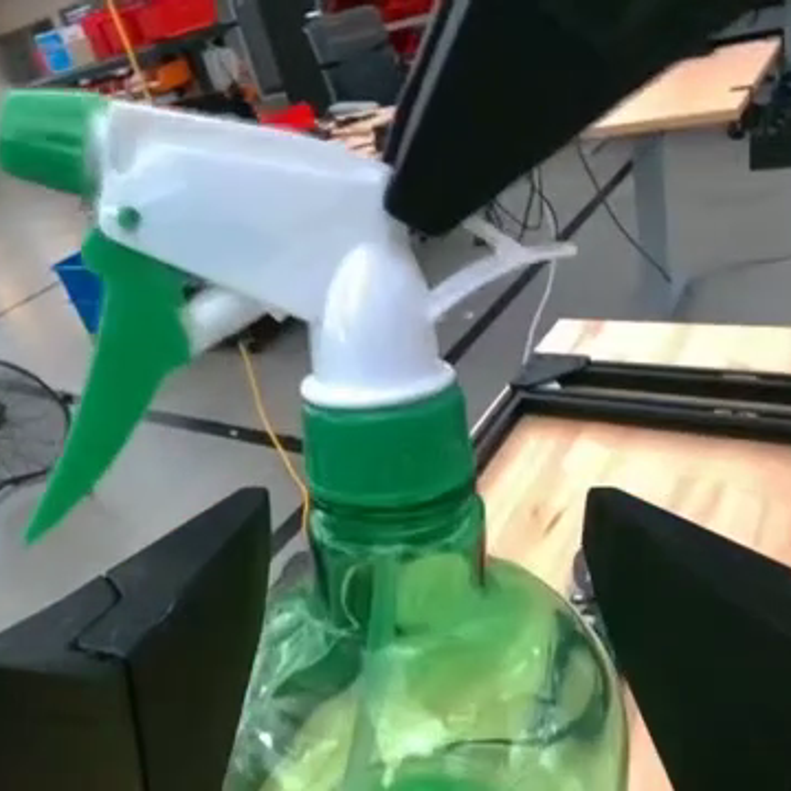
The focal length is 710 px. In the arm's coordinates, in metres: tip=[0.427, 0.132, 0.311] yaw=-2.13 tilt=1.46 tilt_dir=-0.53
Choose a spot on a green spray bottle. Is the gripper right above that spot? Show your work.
Green spray bottle: pixel (438, 688)
Spot straight below the gripper: (460, 636)
Offset right in the picture: about -0.005 m
Offset up in the picture: about -0.005 m
Picture right, in the arm's axes = (cos(yaw), sin(yaw)) = (cos(-2.13), sin(-2.13)) = (-0.531, -0.848)
Picture up, in the arm's axes = (-sin(yaw), cos(yaw)) = (0.848, -0.531)
Move = offset right * picture right + offset up * picture up = -0.005 * (-0.531, -0.848) + (-0.005) * (0.848, -0.531) = (-0.002, 0.007) m
New position = tip + move = (0.427, 0.132) + (-0.002, 0.007) = (0.425, 0.139) m
Distance to move = sqrt((-0.002)^2 + 0.007^2) = 0.007 m
Lined up (within 0.02 m)? 0.007 < 0.02, so yes
